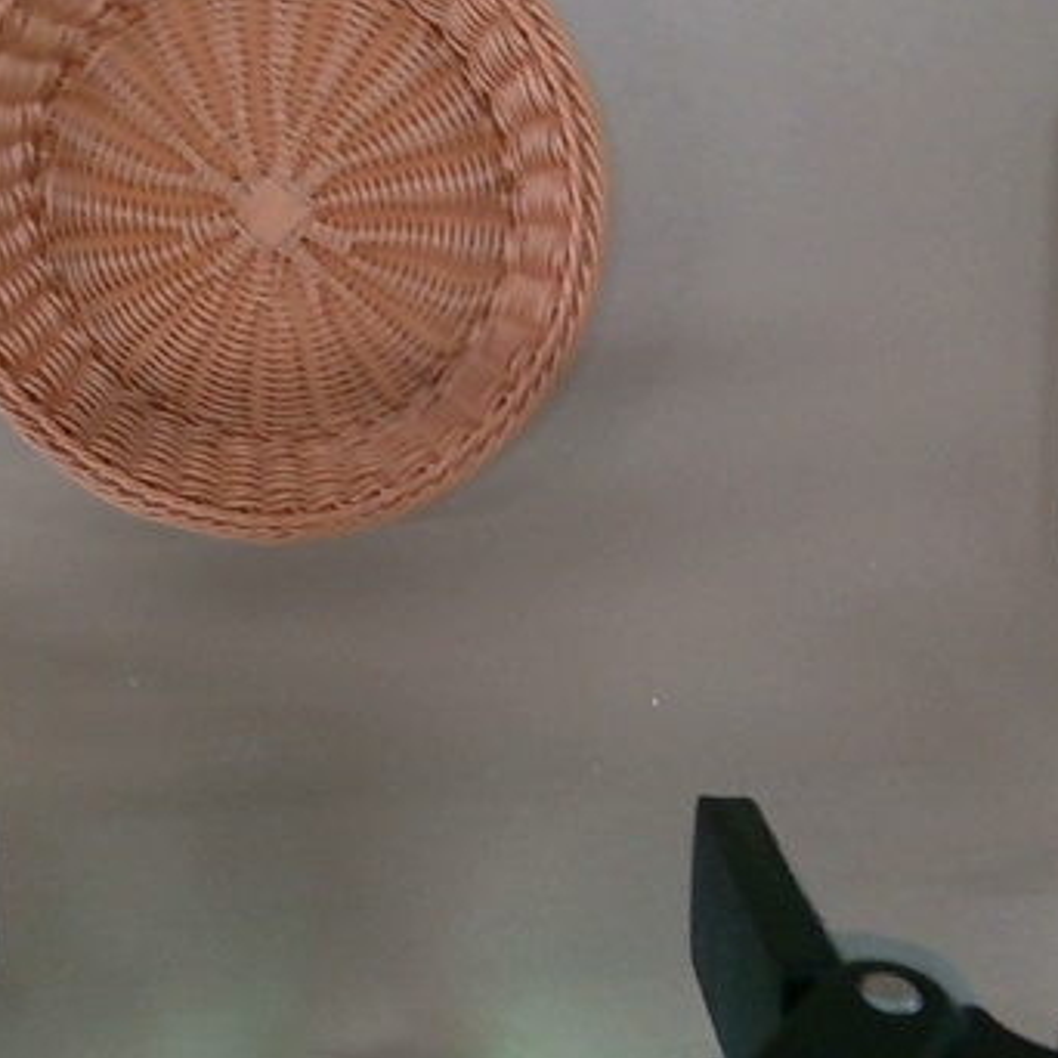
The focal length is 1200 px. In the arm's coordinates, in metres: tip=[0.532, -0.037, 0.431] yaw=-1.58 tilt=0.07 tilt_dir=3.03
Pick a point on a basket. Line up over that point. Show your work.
Basket: at (261, 184)
Spot straight below the gripper: (412, 337)
Error right in the image ≈ -0.068 m
Error up in the image ≈ 0.072 m
Image right, in the arm's axes = (cos(yaw), sin(yaw)) = (cos(-1.58), sin(-1.58)) = (-0.009, -1.000)
Image up, in the arm's axes = (-sin(yaw), cos(yaw)) = (1.000, -0.009)
Move = error right × image right + error up × image up = -0.068 × (-0.009, -1.000) + 0.072 × (1.000, -0.009) = (0.073, 0.067) m
New position = tip + move = (0.532, -0.037) + (0.073, 0.067) = (0.605, 0.030) m
Length of the move = √(0.073² + 0.067²) = 0.099 m
Already lined up (within 0.02 m)? 0.099 ≥ 0.02, so no
